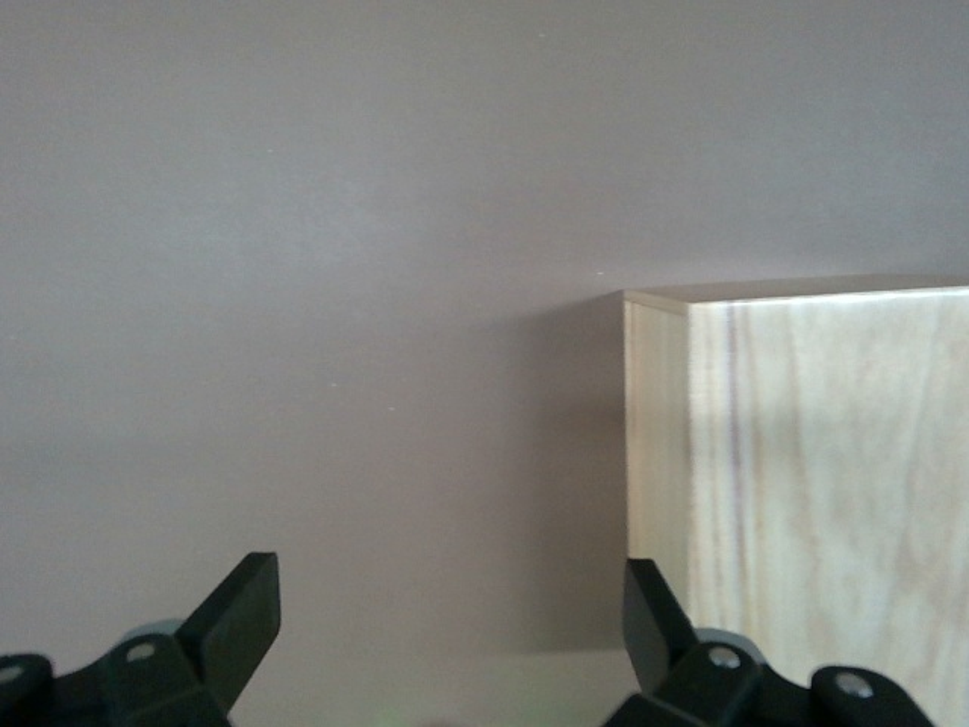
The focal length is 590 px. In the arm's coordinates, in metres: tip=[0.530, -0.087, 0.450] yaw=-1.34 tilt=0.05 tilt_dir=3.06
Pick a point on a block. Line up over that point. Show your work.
Block: at (798, 408)
Going straight down, the gripper lands at: (486, 370)
Gap right in the image: about 0.221 m
Gap up in the image: about -0.003 m
Image right, in the arm's axes = (cos(yaw), sin(yaw)) = (cos(-1.34), sin(-1.34)) = (0.229, -0.973)
Image up, in the arm's axes = (-sin(yaw), cos(yaw)) = (0.973, 0.229)
Move = gap right * image right + gap up * image up = 0.221 * (0.229, -0.973) + (-0.003) * (0.973, 0.229) = (0.048, -0.216) m
Target = tip + move = (0.530, -0.087) + (0.048, -0.216) = (0.578, -0.303) m
Distance to move = sqrt(0.048^2 + (-0.216)^2) = 0.221 m
Lined up to begin with (within 0.02 m)? 0.221 >= 0.02, so no
